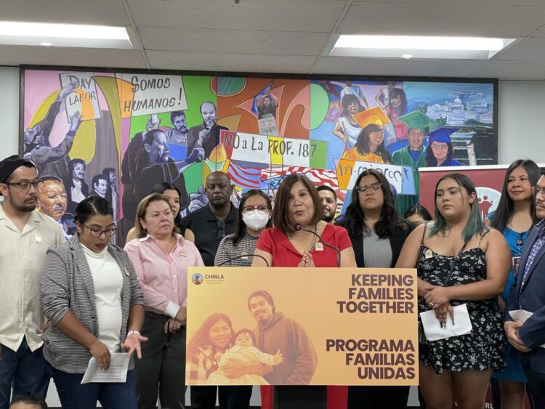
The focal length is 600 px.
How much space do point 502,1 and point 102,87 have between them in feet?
12.2

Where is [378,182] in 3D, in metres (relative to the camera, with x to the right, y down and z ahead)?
(0.65, -0.13, 3.71)

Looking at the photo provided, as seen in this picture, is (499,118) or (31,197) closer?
(31,197)

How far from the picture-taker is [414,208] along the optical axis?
5102 mm

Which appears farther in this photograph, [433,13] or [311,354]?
[433,13]

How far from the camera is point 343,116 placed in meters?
6.18

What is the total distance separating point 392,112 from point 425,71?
0.52 m

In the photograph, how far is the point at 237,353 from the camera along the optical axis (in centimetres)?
221

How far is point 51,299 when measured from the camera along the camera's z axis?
2850 millimetres

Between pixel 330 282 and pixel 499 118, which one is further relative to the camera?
pixel 499 118

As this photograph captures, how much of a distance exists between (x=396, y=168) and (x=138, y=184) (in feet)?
8.54

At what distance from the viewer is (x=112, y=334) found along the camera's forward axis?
298 cm

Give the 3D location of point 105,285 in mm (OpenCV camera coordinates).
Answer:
(-828, 399, 2986)

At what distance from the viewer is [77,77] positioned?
594 centimetres

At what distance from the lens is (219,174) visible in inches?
187

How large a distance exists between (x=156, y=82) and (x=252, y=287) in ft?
13.8

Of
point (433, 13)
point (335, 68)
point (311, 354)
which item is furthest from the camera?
point (335, 68)

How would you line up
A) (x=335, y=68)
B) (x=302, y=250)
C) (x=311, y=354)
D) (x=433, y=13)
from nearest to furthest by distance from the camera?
(x=311, y=354) < (x=302, y=250) < (x=433, y=13) < (x=335, y=68)

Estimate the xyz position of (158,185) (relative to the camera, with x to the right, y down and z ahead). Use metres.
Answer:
(-0.87, -0.14, 4.61)

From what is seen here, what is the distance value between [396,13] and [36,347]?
343cm

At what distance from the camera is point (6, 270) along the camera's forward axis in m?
3.09

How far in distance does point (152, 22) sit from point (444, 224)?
9.47 ft

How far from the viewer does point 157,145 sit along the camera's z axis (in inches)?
235
